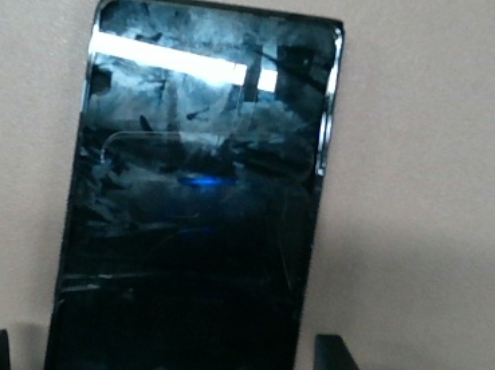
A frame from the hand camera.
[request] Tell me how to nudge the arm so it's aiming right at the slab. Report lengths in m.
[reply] Slide 0.010 m to the right and 0.040 m up.
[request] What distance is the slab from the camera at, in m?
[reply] It's 0.145 m away.
